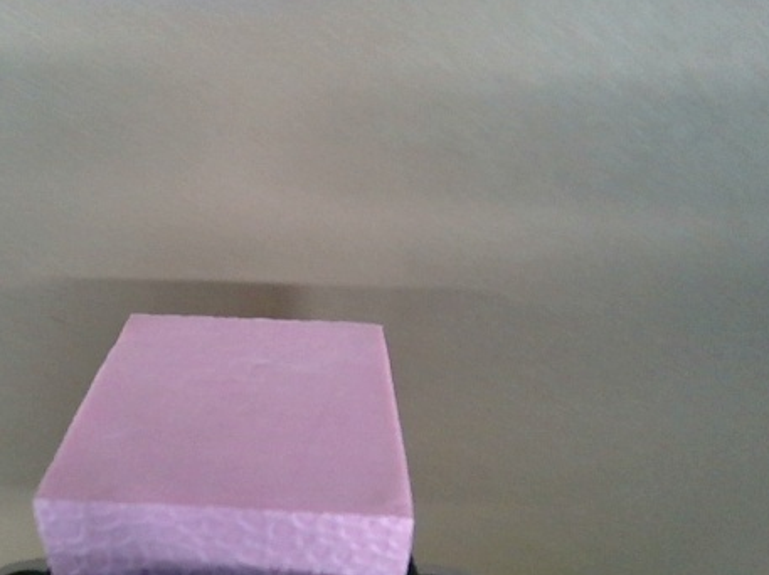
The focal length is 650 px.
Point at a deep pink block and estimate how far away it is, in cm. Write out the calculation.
Position in the image: (224, 508)
Edges: (36, 506), (411, 506)
Apparent span = 411 − 36 = 375 px
True span ≈ 5.7 cm
Depth = focal length × true span ÷ apparent span = 650 × 5.7 ÷ 375 = 9.9 cm
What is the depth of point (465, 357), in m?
0.202
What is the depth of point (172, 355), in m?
0.132
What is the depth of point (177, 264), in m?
0.192
